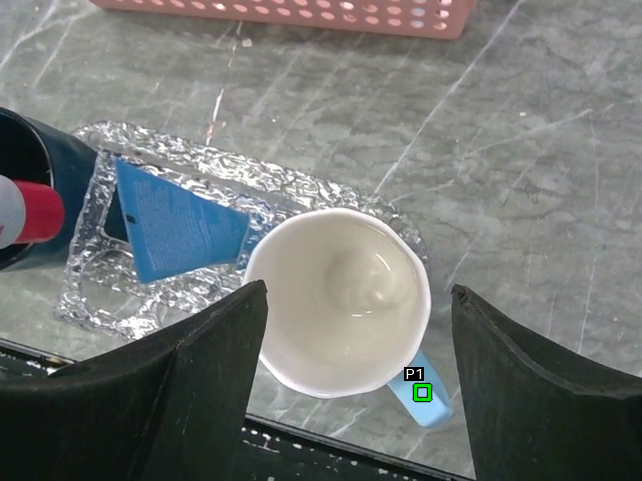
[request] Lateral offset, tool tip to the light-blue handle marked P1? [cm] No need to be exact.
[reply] 3 cm right
